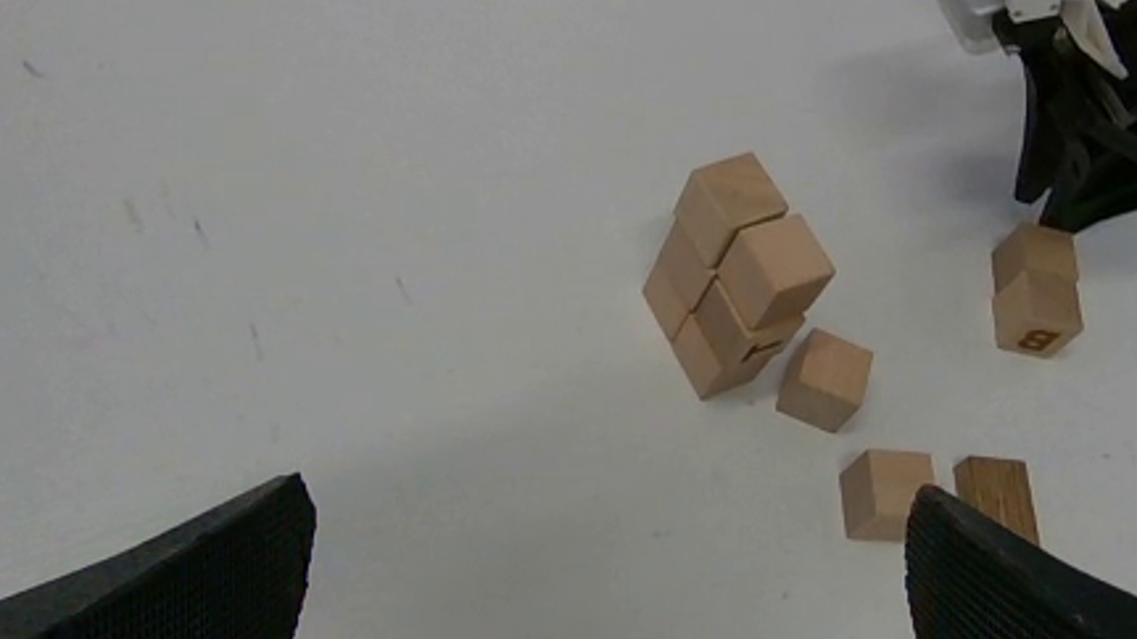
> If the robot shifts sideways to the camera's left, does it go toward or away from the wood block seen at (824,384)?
Away from.
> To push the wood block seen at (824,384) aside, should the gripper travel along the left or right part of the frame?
Right.
